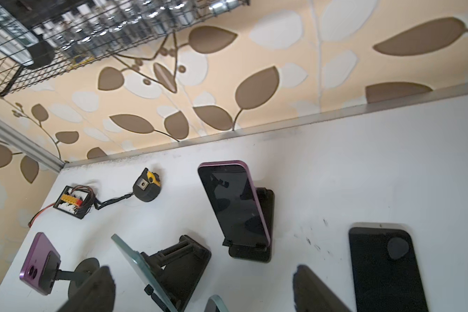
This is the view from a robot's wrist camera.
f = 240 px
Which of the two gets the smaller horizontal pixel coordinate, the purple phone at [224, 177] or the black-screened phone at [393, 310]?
the purple phone

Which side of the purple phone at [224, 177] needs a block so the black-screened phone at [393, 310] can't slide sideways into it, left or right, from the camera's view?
right

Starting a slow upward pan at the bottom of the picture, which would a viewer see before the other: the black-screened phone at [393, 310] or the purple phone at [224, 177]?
the black-screened phone

